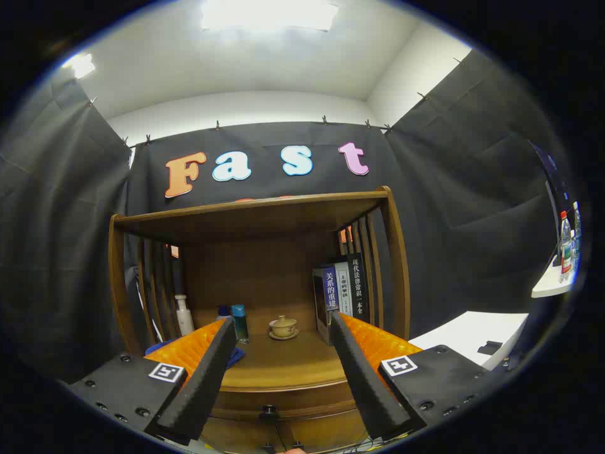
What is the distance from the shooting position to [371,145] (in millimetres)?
1498

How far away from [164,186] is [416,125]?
2024 millimetres

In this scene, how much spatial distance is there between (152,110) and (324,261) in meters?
2.672

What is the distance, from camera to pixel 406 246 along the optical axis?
1.268 meters

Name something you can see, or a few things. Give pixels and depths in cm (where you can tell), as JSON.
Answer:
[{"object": "blue-capped bottle", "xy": [239, 321], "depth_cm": 54.2}, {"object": "drawer", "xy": [285, 403]}, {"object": "wooden cabinet", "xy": [256, 221], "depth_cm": 46.4}, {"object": "blue cloth", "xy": [234, 358]}, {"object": "lidded teacup", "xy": [283, 326], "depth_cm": 55.5}, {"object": "desk", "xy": [282, 362], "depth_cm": 40.2}]

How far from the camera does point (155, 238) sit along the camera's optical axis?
470 millimetres

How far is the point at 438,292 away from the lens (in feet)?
3.569

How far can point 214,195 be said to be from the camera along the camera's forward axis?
1155 millimetres

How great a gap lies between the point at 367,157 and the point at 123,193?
1815mm

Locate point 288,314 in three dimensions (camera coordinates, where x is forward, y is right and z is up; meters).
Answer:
(0.665, -0.044, -0.351)

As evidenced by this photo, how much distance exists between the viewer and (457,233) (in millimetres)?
1026

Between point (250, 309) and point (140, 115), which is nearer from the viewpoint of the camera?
point (250, 309)

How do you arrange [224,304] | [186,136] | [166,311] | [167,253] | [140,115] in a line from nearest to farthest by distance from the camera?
1. [166,311]
2. [167,253]
3. [224,304]
4. [186,136]
5. [140,115]

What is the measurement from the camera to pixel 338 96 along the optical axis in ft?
7.249

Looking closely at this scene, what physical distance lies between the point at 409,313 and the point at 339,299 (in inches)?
8.06

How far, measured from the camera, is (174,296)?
20.45 inches

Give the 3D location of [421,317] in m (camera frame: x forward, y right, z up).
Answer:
(1.124, 0.846, -0.695)

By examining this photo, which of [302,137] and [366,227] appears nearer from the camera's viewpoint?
[366,227]
